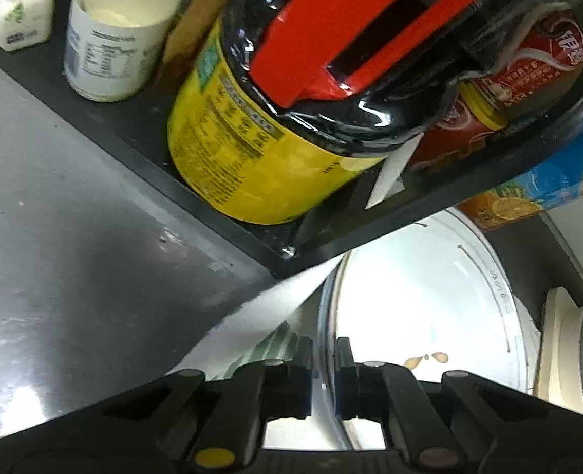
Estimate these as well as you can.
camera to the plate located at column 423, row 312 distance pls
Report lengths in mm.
~237 millimeters.
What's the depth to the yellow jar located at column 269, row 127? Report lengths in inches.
~5.1 inches.
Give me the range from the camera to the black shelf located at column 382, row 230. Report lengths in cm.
~14.7 centimeters.
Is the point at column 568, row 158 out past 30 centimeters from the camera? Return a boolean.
False
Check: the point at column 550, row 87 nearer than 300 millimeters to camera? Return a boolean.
True
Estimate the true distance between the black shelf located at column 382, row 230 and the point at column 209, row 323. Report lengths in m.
~0.103 meters.
